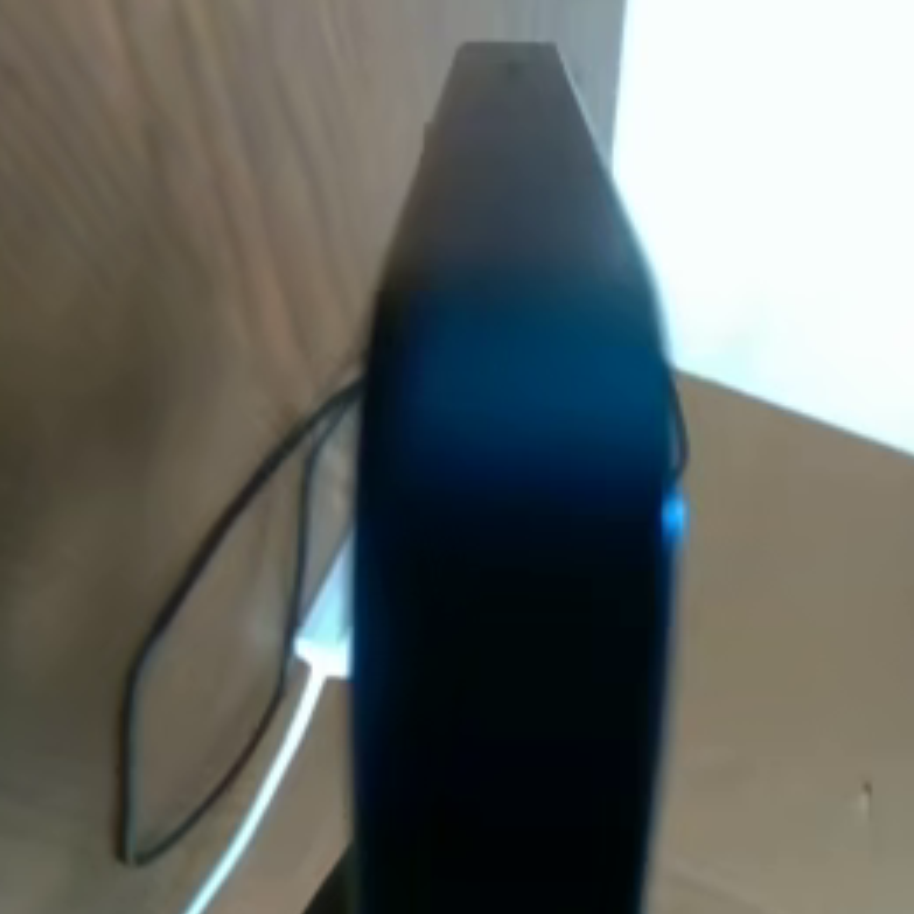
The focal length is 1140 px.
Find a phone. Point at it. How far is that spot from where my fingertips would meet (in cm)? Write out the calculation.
Where the fingertips would meet: pixel (477, 877), depth ~ 9.5 cm
Phone: pixel (516, 544), depth ~ 4.8 cm
Ahead = object depth - fingertip depth = 4.8 - 9.5 = -4.7 cm
Right of the fingertips ~ 0.2 cm
Down from the fingertips ~ -3.1 cm
Straight-line distance = sqrt(ahead**2 + right**2 + down**2) = sqrt((-4.7)**2 + 0.2**2 + (-3.1)**2) = 5.6 cm
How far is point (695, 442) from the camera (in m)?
1.052
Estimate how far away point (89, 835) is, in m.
0.420
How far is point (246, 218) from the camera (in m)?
0.335
